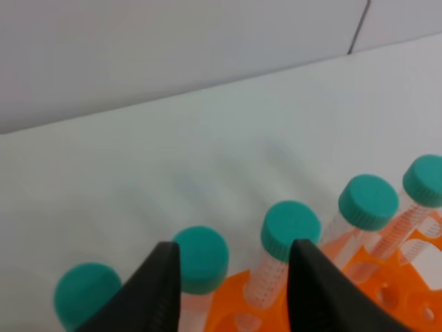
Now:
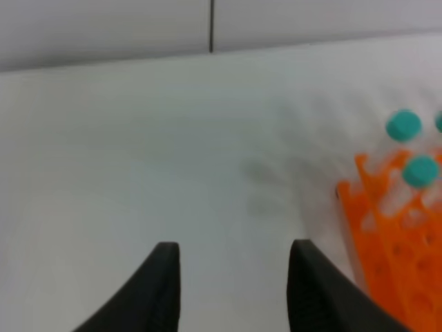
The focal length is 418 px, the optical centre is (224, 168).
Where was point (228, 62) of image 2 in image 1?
out of view
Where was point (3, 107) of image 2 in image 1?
out of view
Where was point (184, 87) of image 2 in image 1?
out of view
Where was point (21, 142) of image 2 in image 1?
out of view
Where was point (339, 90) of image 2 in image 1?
[97, 164]
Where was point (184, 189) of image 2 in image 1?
out of view
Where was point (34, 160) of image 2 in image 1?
out of view
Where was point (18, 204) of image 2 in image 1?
out of view
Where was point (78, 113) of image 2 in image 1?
out of view
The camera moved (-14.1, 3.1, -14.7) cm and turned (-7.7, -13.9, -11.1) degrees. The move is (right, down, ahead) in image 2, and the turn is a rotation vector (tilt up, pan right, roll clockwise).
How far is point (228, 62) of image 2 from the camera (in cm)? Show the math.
Same point in image 1: out of view, so can't triangulate
Estimated depth ≈ 48.0 cm
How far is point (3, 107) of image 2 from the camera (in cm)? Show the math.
Same point in image 1: out of view, so can't triangulate
Estimated depth ≈ 41.8 cm
